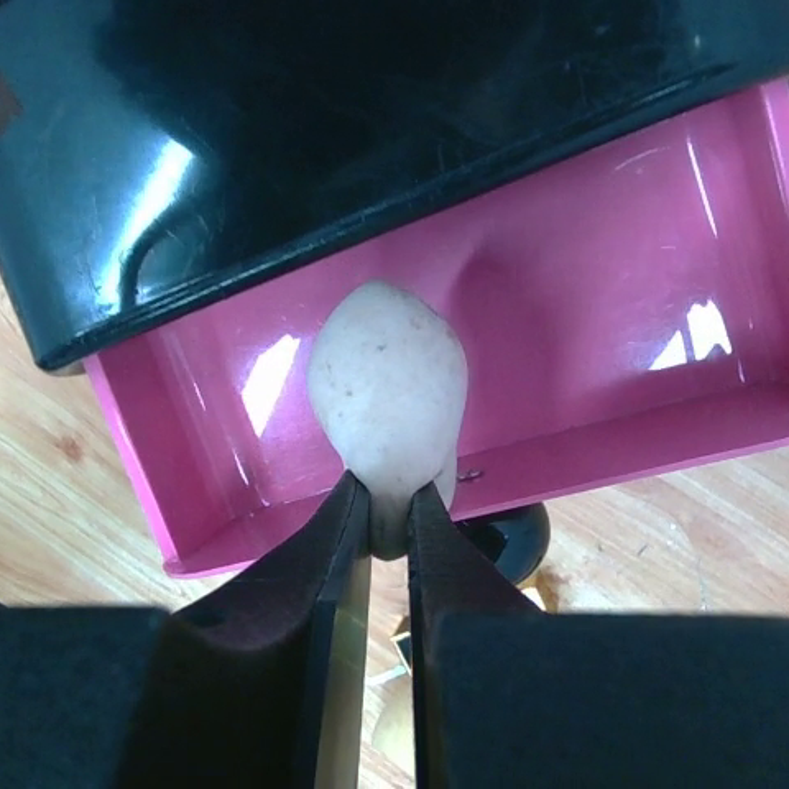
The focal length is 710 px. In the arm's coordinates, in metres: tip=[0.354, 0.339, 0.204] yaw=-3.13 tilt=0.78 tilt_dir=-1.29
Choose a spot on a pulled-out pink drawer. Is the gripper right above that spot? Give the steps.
Pulled-out pink drawer: pixel (625, 278)
Spot straight below the gripper: (505, 387)
Offset right in the image ≈ 0.048 m
Offset up in the image ≈ 0.044 m
Image right, in the arm's axes = (cos(yaw), sin(yaw)) = (cos(-3.13), sin(-3.13)) = (-1.000, -0.012)
Image up, in the arm's axes = (-sin(yaw), cos(yaw)) = (0.012, -1.000)
Move = offset right · image right + offset up · image up = 0.048 · (-1.000, -0.012) + 0.044 · (0.012, -1.000) = (-0.047, -0.045) m
Target = tip + move = (0.354, 0.339) + (-0.047, -0.045) = (0.307, 0.294) m
Length of the move = √((-0.047)² + (-0.045)²) = 0.065 m
Lined up (within 0.02 m)? 0.065 ≥ 0.02, so no
